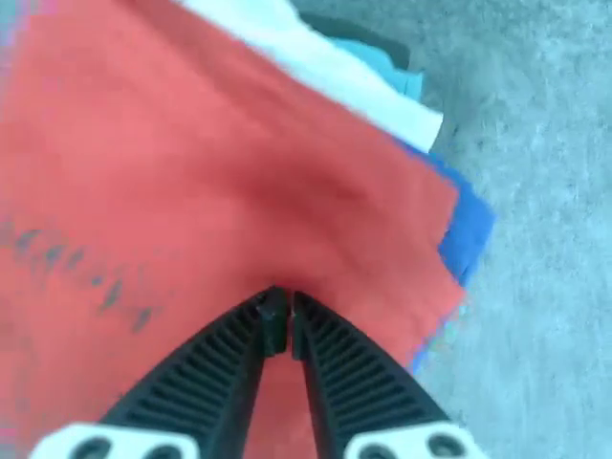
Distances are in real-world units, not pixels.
The distance separating the spot at (x=397, y=374) and the spot at (x=567, y=383) is roughly 23.2 cm.
For the spot at (x=497, y=331) versus the spot at (x=264, y=324), closer to the camera is the spot at (x=264, y=324).
The spot at (x=490, y=326) and the spot at (x=397, y=374) differ in depth, and the closer of them is the spot at (x=397, y=374).
The range from the camera to the spot at (x=567, y=383) is 27.0 cm.
From where the picture was taken, the spot at (x=516, y=308) is about 25.4 cm away.
The distance from the camera to the spot at (x=491, y=194) comes out to 23.8 cm.
